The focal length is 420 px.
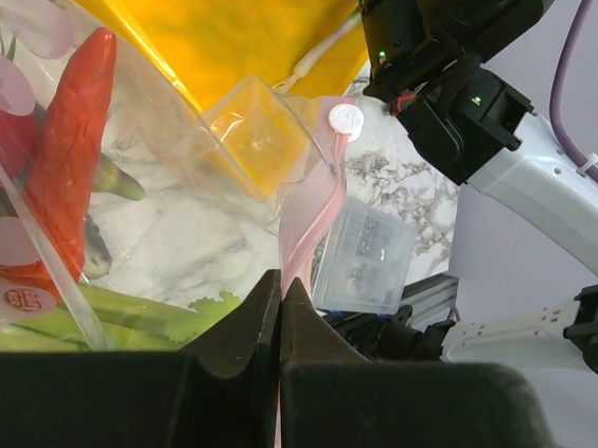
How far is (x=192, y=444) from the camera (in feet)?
0.14

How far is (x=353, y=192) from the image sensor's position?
0.56 metres

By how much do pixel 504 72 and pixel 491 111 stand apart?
0.59 m

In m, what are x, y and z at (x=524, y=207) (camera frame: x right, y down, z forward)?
(0.180, -0.013, 0.329)

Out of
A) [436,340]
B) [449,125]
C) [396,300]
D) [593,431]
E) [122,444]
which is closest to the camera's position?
[122,444]

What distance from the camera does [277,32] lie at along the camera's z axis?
0.41m

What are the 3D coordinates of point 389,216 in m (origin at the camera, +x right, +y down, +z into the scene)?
(0.133, -0.011, 0.612)

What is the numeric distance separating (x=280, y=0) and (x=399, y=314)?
20.29 inches

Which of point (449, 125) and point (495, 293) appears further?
point (495, 293)

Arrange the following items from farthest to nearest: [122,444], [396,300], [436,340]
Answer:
1. [396,300]
2. [436,340]
3. [122,444]

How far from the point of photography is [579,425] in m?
0.76

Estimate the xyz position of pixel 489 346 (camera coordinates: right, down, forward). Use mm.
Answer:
(223, 144, 480)

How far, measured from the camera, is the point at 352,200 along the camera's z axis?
0.54 metres

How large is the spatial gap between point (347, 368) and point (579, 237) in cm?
36.0

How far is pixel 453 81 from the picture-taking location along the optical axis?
0.29 meters

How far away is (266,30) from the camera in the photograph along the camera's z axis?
0.40 m

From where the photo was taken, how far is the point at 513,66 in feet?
2.58

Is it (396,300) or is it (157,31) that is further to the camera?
(396,300)

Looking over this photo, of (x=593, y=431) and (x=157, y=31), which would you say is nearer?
(x=157, y=31)

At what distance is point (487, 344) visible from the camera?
0.48 m

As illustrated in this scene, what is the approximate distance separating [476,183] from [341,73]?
17.0cm

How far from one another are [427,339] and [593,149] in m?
0.45

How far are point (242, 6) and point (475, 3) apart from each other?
0.20m
